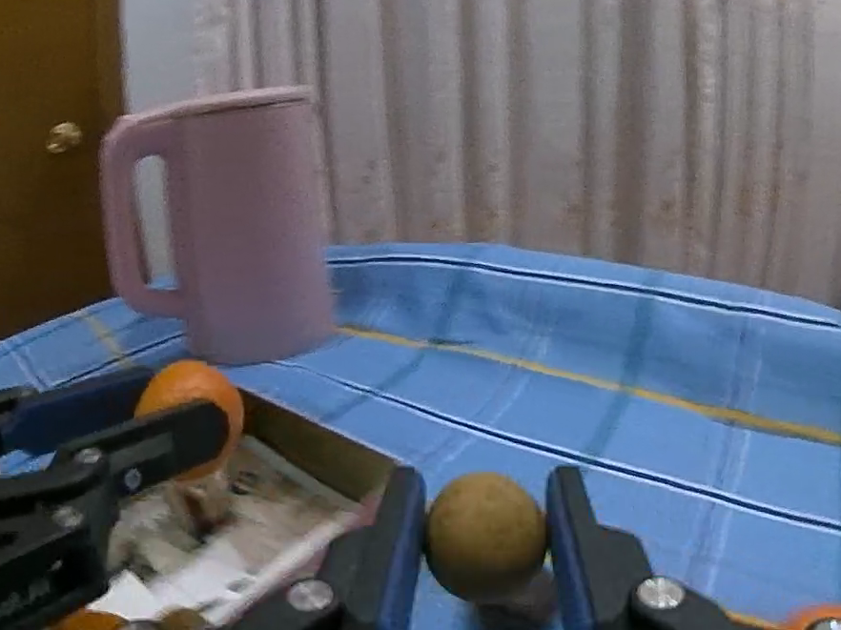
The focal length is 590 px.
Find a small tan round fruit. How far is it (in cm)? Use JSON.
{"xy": [488, 540], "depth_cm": 10.5}
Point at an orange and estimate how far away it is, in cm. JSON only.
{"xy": [187, 380], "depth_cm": 16.4}
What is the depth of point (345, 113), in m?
1.016
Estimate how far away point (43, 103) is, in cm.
78.8
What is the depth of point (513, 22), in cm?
114.2
